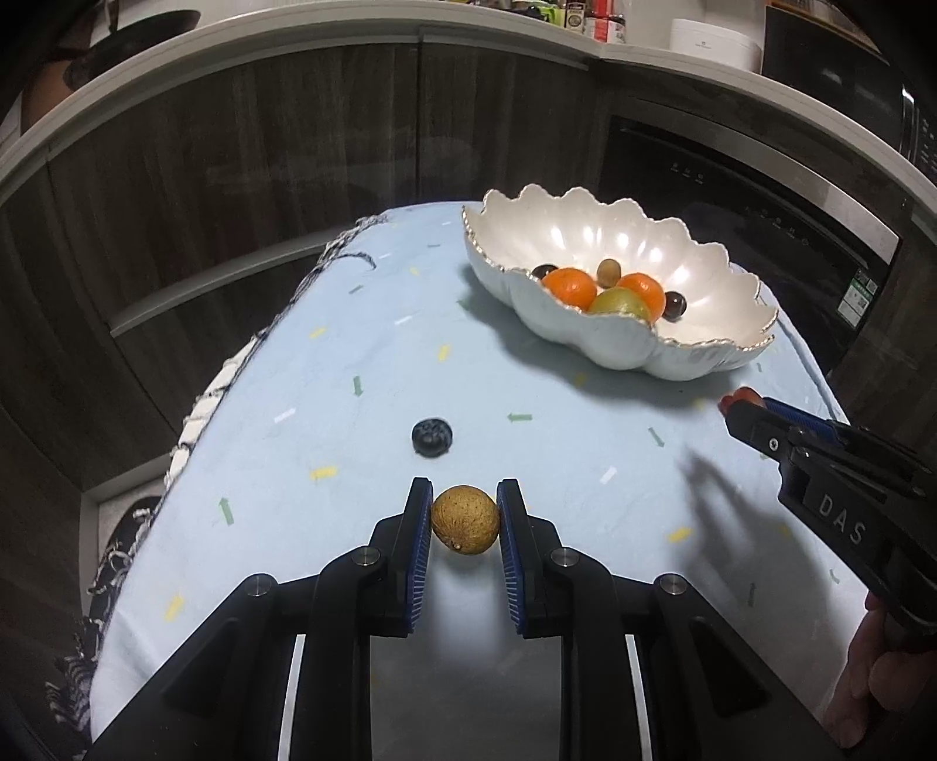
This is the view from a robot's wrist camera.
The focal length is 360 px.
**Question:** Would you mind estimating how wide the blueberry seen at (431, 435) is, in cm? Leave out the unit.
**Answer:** 2.1

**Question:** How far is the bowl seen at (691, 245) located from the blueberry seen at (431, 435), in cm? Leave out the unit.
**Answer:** 35.3

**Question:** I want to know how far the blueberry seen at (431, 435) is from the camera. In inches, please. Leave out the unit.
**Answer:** 7.4

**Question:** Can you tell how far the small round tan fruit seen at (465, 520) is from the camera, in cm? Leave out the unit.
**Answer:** 10.2

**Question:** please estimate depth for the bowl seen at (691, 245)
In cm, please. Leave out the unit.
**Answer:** 31.2

